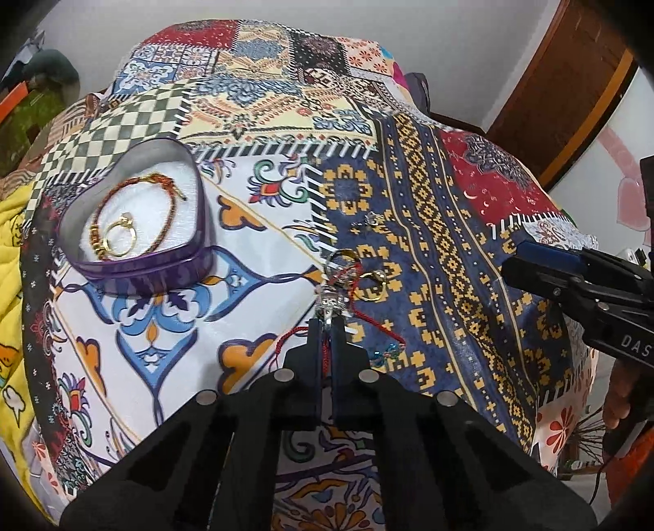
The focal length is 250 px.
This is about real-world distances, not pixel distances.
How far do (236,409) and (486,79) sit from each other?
2198 mm

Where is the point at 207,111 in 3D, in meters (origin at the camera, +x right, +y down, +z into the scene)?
(-0.105, -0.133, 0.172)

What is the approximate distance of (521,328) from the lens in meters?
0.144

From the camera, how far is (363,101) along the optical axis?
1.387 ft

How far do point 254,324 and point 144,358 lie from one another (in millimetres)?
61

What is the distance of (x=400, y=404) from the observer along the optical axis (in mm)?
64

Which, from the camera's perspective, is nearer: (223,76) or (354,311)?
(354,311)

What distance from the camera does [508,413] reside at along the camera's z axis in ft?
0.353

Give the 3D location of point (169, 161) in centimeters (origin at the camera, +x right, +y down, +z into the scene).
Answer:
(-10.2, -6.6, 12.9)

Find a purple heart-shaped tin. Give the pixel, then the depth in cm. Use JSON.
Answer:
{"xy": [180, 272], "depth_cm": 10.8}

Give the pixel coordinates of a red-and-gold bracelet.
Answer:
(135, 186)

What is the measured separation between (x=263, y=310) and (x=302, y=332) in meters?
0.023

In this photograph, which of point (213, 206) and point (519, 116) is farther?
point (519, 116)

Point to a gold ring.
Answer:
(119, 241)

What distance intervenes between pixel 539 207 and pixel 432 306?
0.190 meters

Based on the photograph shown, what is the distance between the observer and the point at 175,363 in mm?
94

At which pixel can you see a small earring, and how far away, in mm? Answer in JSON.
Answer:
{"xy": [372, 219], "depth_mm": 175}

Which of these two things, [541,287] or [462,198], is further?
[462,198]

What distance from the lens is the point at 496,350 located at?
0.473 feet

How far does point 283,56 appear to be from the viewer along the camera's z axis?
1.372ft

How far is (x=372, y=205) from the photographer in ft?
0.619
